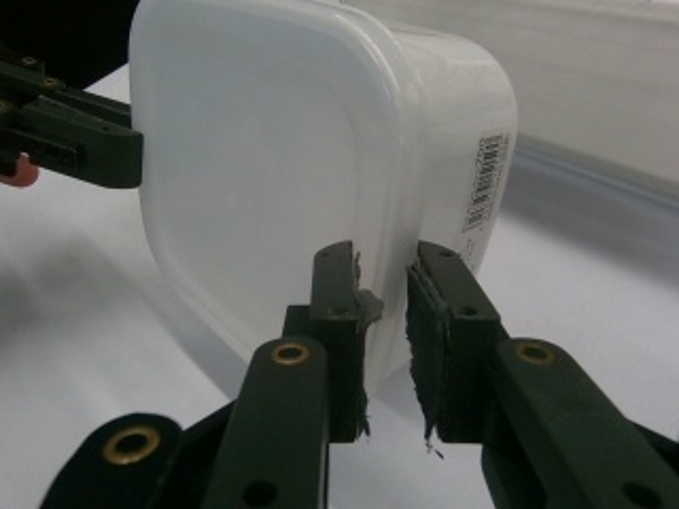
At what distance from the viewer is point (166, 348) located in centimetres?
23.5

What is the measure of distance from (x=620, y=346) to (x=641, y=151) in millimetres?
100

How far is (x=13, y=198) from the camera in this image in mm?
351

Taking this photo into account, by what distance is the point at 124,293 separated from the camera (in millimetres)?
266

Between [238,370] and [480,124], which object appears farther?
[238,370]

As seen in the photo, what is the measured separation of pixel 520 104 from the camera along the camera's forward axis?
259mm

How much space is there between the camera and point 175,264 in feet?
0.64

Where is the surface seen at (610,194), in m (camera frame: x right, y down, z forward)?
(0.134, -0.030, 0.226)

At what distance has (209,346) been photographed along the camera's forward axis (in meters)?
0.23

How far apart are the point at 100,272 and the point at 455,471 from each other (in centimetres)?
23.0

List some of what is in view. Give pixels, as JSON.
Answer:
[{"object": "barcode label", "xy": [480, 181]}]

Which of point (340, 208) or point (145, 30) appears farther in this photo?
point (145, 30)

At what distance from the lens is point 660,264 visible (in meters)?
0.20

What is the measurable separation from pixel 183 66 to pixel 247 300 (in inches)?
3.29

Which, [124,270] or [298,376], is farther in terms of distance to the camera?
[124,270]

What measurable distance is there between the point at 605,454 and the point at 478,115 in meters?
0.08

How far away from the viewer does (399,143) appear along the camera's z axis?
0.297 ft

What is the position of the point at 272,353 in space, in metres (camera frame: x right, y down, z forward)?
(-0.010, 0.015, 0.068)
